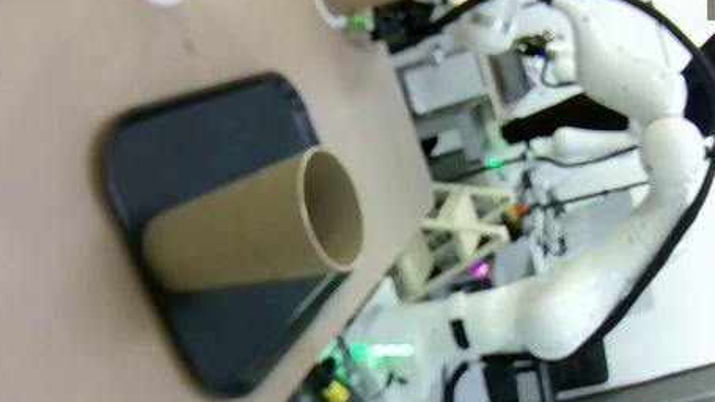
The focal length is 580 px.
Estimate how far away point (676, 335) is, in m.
3.253
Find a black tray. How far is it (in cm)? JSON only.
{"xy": [181, 148], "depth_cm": 48.8}
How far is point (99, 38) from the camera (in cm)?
42.1
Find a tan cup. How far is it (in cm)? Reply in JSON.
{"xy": [282, 223], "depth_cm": 35.6}
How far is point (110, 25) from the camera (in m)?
0.433
